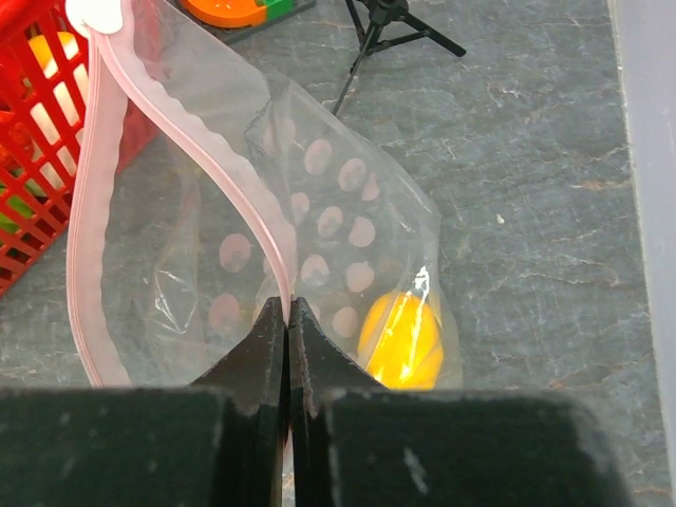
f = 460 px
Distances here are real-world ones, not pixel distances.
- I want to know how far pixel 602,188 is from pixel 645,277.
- Approx. 3.8 in
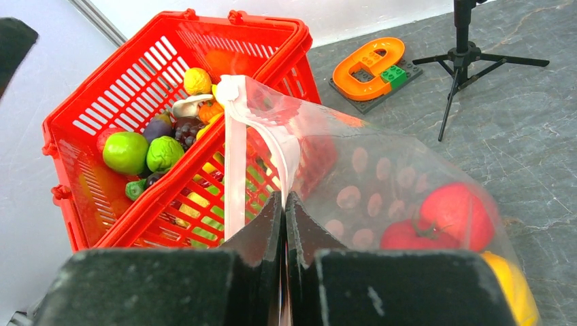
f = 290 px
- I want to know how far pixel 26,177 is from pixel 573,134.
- Approx. 39.8 in
